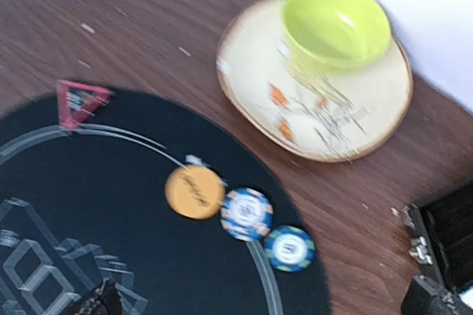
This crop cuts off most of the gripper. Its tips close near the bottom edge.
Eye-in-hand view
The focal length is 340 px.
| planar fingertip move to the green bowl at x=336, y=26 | 82 millimetres right, then 44 millimetres up. |
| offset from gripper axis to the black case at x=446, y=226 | 181 millimetres right, then 120 millimetres down. |
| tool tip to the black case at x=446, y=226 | 271 millimetres. |
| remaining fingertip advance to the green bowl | 313 millimetres. |
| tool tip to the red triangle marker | 320 millimetres. |
